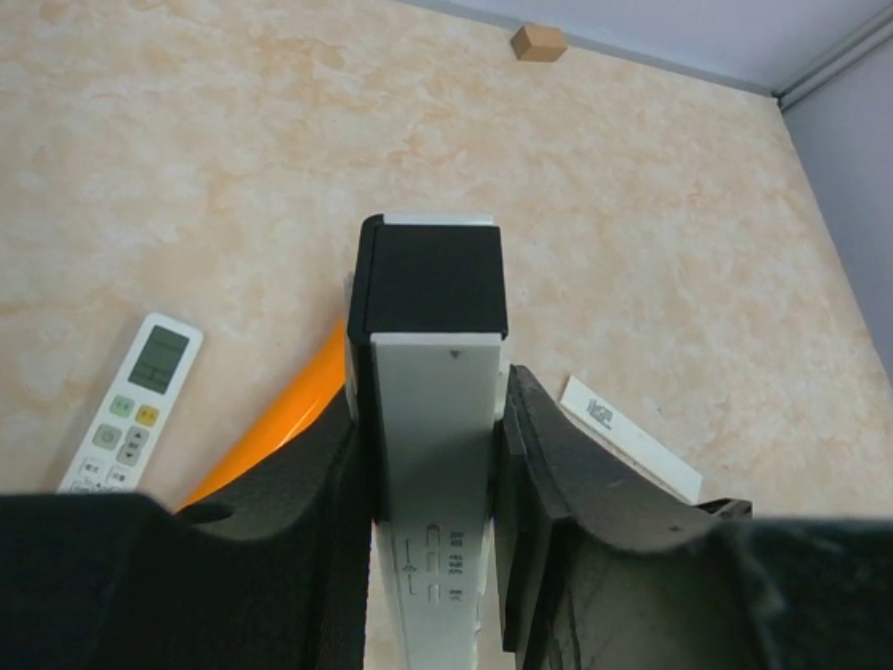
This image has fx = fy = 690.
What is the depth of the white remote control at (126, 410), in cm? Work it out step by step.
Actual size ≈ 3.4 cm
Endpoints: (104, 399), (161, 427)
Size in the image = √((161 - 104)² + (427 - 399)²) = 64 px
Depth = focal length · actual size / size in the image = 690 · 3.4 / 64 = 36.7 cm
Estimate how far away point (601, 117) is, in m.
0.722
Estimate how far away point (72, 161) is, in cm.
43.8
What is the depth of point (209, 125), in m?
0.496
